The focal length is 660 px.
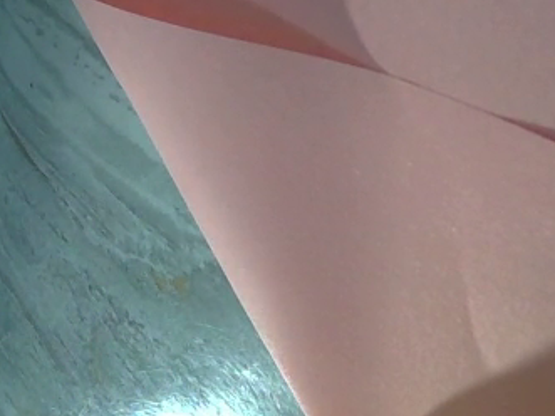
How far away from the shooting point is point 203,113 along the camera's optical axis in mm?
98

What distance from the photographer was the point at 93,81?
4.93 inches

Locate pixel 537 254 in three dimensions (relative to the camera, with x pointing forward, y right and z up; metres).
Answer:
(0.062, 0.026, -0.005)

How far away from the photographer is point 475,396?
7.3 cm

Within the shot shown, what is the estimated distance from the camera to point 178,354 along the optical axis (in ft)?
0.43

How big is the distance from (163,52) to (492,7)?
2.23 inches

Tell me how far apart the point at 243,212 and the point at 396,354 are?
0.03 m

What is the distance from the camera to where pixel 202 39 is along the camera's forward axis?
0.09m

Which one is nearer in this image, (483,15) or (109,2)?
(483,15)

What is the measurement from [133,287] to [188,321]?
0.02m

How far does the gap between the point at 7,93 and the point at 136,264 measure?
56 mm

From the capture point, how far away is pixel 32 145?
15.6cm

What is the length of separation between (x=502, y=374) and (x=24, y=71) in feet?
0.40

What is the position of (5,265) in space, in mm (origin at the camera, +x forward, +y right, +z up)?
(197, -77, -17)

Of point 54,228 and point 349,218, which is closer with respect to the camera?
point 349,218

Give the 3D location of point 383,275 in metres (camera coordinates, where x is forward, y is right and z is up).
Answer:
(0.079, 0.013, -0.008)

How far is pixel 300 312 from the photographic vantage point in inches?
3.70

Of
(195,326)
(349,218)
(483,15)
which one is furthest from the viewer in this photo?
(195,326)

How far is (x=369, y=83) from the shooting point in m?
0.07

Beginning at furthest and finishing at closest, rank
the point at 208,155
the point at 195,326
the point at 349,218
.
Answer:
the point at 195,326 > the point at 208,155 > the point at 349,218

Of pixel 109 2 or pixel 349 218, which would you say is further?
pixel 109 2

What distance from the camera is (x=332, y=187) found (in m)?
0.08
